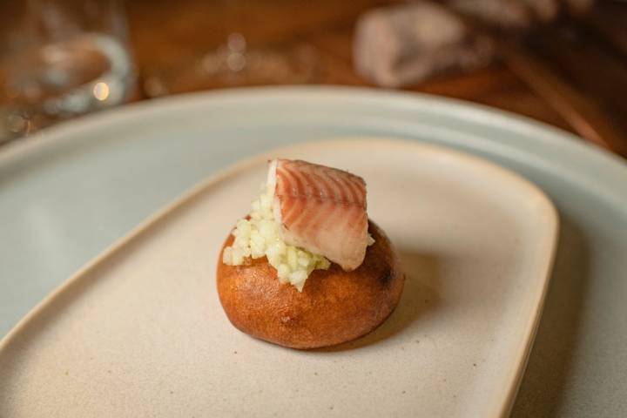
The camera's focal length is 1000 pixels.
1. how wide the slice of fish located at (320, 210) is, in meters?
0.028
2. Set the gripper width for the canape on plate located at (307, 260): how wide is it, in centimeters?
5.3
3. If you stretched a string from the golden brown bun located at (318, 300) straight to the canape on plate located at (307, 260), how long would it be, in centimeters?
1.2
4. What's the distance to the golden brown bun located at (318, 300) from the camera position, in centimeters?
28.9
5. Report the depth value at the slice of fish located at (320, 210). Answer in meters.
0.285
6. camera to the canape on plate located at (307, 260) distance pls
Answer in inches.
11.3
